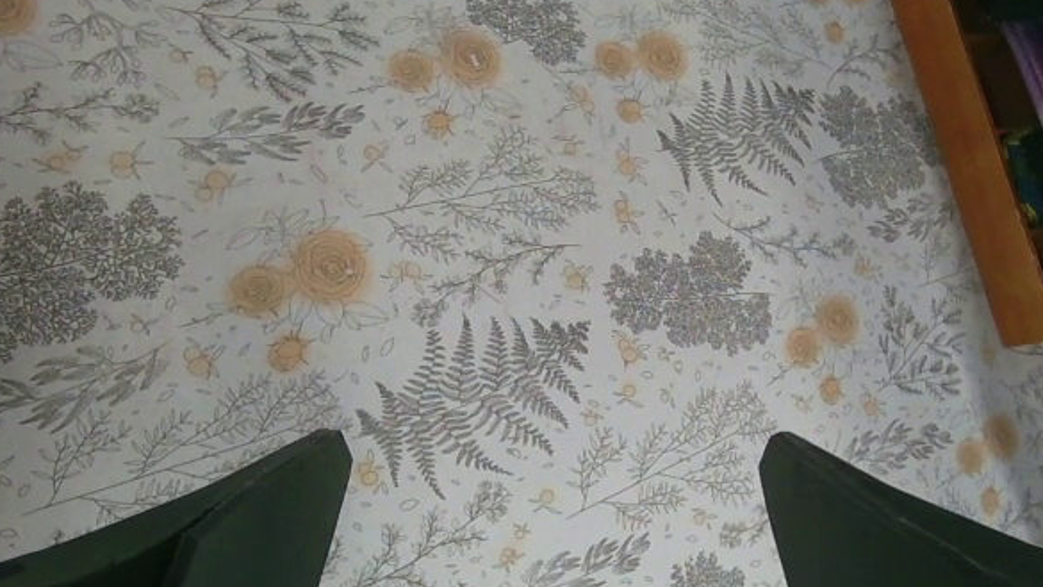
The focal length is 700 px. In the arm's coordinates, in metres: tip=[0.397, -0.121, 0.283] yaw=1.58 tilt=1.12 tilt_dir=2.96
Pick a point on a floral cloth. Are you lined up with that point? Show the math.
Floral cloth: pixel (555, 206)
Spot straight below the gripper: (390, 480)
Error right in the image ≈ 0.097 m
Error up in the image ≈ 0.181 m
Image right, in the arm's axes = (cos(yaw), sin(yaw)) = (cos(1.58), sin(1.58)) = (-0.009, 1.000)
Image up, in the arm's axes = (-sin(yaw), cos(yaw)) = (-1.000, -0.009)
Move = error right × image right + error up × image up = 0.097 × (-0.009, 1.000) + 0.181 × (-1.000, -0.009) = (-0.182, 0.095) m
Target = tip + move = (0.397, -0.121) + (-0.182, 0.095) = (0.215, -0.026) m
Distance to move = √((-0.182)² + 0.095²) = 0.205 m
Lined up (within 0.02 m)? 0.205 ≥ 0.02, so no
